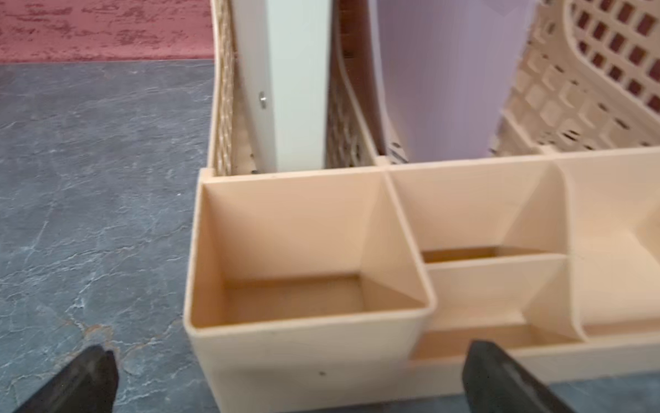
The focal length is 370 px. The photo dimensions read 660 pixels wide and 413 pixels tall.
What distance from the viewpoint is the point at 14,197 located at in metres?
0.26

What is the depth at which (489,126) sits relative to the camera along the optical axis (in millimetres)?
180

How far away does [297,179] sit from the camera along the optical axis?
6.25 inches

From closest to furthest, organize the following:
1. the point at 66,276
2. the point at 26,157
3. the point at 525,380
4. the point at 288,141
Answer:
the point at 525,380, the point at 288,141, the point at 66,276, the point at 26,157

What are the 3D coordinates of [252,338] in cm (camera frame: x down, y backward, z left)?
(3.9, -12.5, 2.6)

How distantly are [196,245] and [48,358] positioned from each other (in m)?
0.13

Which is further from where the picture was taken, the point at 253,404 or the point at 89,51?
the point at 89,51

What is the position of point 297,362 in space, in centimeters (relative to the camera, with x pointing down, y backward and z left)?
(5.2, -14.4, 1.3)

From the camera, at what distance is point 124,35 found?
0.41 m

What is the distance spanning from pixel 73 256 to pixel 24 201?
2.92 inches

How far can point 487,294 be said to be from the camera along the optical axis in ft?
0.65

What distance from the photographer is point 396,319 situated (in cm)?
12.8

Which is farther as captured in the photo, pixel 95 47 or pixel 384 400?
pixel 95 47

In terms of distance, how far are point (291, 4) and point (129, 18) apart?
1.261ft

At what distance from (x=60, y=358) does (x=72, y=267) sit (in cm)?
5.6

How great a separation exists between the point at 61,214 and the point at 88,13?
26.2 cm

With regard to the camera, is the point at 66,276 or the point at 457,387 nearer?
the point at 457,387

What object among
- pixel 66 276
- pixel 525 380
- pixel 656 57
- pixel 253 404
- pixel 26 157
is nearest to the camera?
pixel 525 380

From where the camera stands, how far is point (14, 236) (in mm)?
238

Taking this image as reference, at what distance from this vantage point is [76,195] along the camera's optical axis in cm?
26.5

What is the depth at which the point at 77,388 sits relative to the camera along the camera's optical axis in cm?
7.9

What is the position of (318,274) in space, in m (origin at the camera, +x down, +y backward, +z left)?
(0.034, -0.218, 0.008)

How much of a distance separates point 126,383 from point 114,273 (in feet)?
0.22
